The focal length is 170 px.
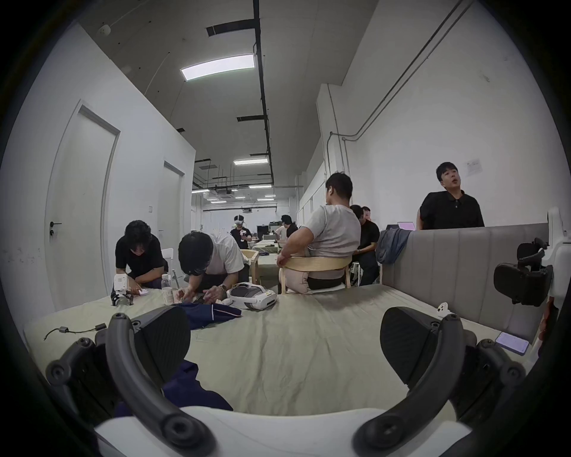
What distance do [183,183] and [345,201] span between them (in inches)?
142.99

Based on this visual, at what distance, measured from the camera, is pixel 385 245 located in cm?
96.8

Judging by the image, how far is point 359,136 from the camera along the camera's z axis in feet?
11.786

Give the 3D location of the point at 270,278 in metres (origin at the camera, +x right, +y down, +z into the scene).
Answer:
(-0.205, 0.647, 2.168)

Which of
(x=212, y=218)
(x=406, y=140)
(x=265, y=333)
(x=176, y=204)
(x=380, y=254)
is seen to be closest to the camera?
(x=265, y=333)

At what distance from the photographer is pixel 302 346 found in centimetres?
48.7

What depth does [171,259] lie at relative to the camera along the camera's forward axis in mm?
1634

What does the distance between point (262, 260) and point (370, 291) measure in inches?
67.66

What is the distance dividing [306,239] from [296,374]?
2.395 feet

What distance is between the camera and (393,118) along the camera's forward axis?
7.271ft

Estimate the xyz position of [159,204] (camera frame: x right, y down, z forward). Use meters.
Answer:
(-2.376, -0.462, 2.597)

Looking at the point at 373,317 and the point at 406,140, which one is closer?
the point at 373,317

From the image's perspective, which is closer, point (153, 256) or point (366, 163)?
point (153, 256)

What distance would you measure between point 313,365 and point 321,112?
5.879m

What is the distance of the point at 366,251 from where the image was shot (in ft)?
6.688

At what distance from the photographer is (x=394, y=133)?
2.301 m

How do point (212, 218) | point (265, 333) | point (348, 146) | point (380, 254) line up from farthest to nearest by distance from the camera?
point (212, 218), point (348, 146), point (380, 254), point (265, 333)

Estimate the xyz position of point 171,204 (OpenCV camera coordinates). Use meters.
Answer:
(-2.382, -0.512, 2.991)

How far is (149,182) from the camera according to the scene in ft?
7.073

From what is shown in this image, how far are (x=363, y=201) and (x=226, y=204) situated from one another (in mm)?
5674

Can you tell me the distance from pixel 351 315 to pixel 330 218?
578 mm

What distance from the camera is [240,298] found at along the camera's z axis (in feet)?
2.814
